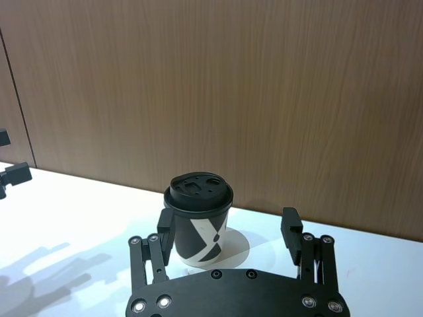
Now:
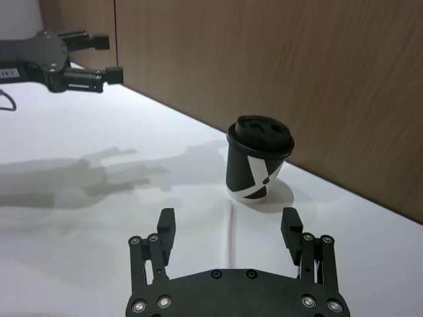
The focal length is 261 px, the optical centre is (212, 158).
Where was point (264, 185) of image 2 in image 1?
[216, 243]
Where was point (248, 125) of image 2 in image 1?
[183, 186]
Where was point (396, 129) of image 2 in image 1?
[316, 152]
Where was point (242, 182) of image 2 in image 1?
[193, 246]
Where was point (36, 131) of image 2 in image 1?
out of view
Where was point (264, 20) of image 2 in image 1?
[174, 82]
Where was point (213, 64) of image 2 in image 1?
[135, 130]
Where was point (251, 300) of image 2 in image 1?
on the gripper
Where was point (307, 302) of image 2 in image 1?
on the gripper
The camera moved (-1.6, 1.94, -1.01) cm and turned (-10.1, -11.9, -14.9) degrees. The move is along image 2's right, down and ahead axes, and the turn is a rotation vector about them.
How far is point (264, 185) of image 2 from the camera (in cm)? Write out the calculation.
Match in image 1: (216, 243)
Lens distortion: small
Corrected for the turn = (216, 243) rotated by (10.1, 11.9, 14.9) degrees = (254, 201)
Disparity in y = 201 - 185 = 16 px
Pixels from centre = 201 - 158 = 43 px
Depth = (focal length × move down - pixels from centre × move ahead) / disparity = (261 × 1.94 - 43 × (-1.01)) / 16 = (506.34 - (-43.43)) / 16 = 549.77 / 16 = 34.4 cm
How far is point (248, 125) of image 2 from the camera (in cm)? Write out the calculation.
Match in image 1: (183, 186)
Lens distortion: small
Corrected for the turn = (183, 186) rotated by (10.1, 11.9, 14.9) degrees = (237, 139)
Disparity in y = 139 - 125 = 14 px
Pixels from centre = 139 - 158 = -19 px
Depth = (focal length × move down - pixels from centre × move ahead) / disparity = (261 × 1.94 - (-19) × (-1.01)) / 14 = (506.34 - 19.19) / 14 = 487.15 / 14 = 34.8 cm
